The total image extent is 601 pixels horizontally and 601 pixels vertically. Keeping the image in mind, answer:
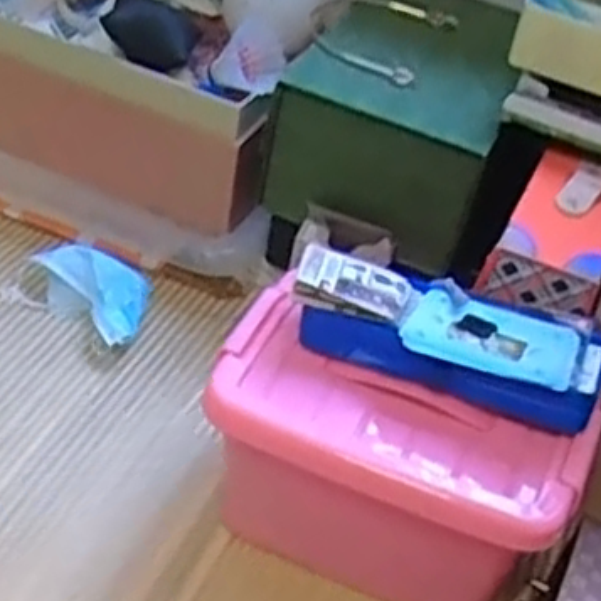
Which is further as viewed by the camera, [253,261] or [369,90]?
[253,261]

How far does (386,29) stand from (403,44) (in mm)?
31

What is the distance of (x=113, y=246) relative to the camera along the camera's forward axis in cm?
103.7

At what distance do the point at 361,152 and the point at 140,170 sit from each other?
0.24m

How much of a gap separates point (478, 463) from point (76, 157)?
52.9 cm

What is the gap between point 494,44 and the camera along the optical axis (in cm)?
100.7

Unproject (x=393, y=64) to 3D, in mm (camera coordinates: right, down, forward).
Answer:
(80, -206, 981)

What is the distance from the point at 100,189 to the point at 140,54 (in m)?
0.15

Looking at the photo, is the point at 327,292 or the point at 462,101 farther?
the point at 462,101

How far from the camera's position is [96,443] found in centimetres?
83.9

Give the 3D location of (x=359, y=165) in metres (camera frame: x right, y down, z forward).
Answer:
(0.049, -0.113, 0.929)

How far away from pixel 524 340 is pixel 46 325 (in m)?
0.43

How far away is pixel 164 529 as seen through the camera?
77.0 cm

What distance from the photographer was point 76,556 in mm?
754

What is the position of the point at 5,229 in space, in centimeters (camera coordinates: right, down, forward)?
(-29.4, -7.0, 105.8)

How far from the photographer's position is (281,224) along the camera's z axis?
3.283 feet

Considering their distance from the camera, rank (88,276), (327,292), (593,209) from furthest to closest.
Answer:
(88,276) > (593,209) > (327,292)

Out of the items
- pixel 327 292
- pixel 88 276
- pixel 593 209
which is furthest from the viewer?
pixel 88 276

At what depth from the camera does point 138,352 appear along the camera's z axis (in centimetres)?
93.1

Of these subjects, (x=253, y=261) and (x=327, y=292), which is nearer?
(x=327, y=292)

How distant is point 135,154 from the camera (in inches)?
41.12

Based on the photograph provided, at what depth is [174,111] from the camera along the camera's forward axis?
3.307ft

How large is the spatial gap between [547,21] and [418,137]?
0.13m
